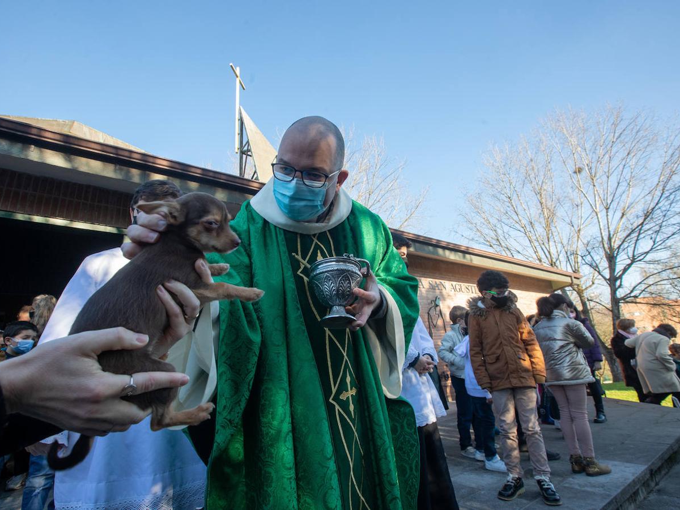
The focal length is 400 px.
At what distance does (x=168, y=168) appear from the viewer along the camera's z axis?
6.23 meters

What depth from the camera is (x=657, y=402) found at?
9553 mm

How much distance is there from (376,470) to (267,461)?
0.67 m

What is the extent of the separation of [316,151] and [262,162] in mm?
10047

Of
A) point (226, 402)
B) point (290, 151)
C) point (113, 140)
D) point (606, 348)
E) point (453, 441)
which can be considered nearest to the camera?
point (226, 402)

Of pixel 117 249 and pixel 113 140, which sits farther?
pixel 113 140

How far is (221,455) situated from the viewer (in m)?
1.85

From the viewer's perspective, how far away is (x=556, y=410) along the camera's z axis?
8.26 metres

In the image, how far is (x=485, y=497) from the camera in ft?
15.0

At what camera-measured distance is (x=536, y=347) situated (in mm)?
4891

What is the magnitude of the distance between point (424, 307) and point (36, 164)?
970 centimetres

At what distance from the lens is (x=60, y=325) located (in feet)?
7.32

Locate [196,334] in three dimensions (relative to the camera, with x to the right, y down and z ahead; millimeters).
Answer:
(-692, 383, 1915)

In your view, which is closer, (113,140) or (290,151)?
(290,151)

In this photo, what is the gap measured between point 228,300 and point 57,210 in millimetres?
5567

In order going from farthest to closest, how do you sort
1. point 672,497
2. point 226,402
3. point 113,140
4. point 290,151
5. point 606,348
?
point 606,348, point 113,140, point 672,497, point 290,151, point 226,402

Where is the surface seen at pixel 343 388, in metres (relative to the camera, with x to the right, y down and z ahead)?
(0.02, 0.76, 2.29)

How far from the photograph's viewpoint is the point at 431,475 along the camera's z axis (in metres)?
3.89

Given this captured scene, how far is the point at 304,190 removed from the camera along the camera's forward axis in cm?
246

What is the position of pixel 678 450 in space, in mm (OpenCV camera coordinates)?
(5682, 3279, 6925)

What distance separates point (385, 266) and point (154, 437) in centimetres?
180

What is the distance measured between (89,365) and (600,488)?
563cm

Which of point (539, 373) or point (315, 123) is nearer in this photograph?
point (315, 123)
